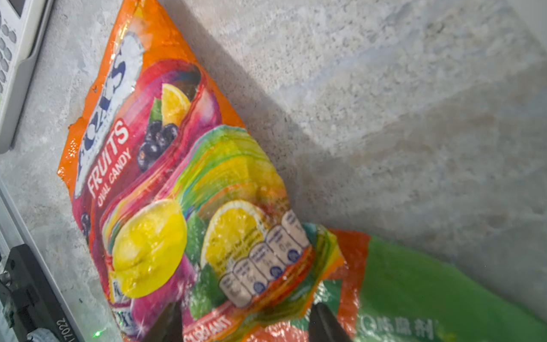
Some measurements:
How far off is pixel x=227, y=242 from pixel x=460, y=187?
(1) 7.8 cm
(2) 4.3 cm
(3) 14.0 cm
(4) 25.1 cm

1

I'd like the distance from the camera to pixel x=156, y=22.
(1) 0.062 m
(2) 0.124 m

2

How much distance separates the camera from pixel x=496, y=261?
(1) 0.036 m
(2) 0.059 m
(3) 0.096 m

3

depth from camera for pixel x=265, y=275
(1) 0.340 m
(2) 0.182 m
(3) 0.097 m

3

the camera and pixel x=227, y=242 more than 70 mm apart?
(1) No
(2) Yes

2

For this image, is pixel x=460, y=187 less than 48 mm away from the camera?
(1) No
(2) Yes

1

